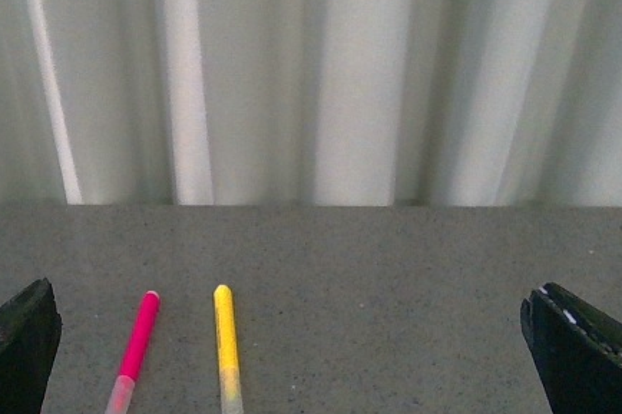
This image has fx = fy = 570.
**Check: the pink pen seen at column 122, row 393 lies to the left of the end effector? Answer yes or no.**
yes

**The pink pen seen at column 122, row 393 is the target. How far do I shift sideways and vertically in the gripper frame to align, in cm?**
9.4 cm left, then 29.0 cm down

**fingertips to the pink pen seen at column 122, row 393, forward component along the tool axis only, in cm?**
21.2 cm

